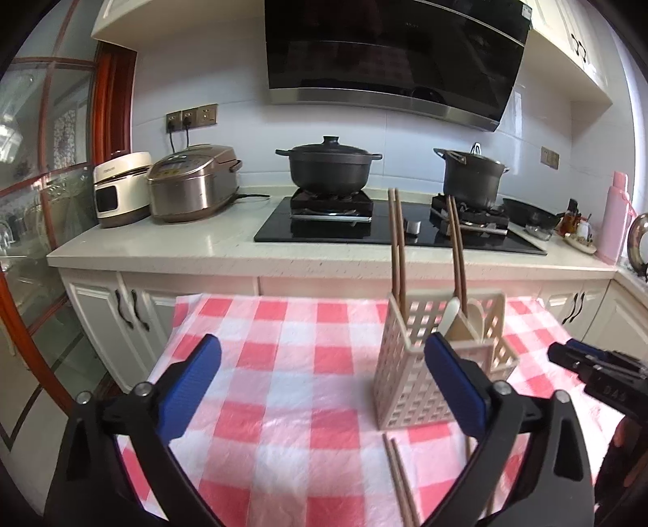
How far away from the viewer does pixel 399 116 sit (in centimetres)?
82.6

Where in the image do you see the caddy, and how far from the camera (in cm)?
(408, 365), 18.0 cm

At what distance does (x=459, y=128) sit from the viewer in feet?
2.71

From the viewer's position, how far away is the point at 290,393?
0.952ft

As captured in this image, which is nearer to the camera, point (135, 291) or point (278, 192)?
point (135, 291)

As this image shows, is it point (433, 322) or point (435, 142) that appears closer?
point (433, 322)

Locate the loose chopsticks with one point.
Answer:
(398,478)

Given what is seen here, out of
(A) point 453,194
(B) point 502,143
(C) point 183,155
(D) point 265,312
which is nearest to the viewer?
(D) point 265,312

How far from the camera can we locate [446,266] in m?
0.44

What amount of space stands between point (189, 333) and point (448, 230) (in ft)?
1.91

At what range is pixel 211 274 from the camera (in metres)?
0.45

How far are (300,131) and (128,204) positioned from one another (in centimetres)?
68.0

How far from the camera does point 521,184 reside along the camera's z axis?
90.9 centimetres

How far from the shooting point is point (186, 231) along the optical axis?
0.57m

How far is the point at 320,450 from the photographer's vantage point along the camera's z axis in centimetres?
21.8

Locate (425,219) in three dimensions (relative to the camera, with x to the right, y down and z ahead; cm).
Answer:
(29.9, -13.9, 68.1)

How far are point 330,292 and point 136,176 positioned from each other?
0.74 meters

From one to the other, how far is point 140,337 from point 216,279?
1.239 feet

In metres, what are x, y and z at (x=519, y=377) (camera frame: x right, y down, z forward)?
(0.314, 0.177, 0.279)
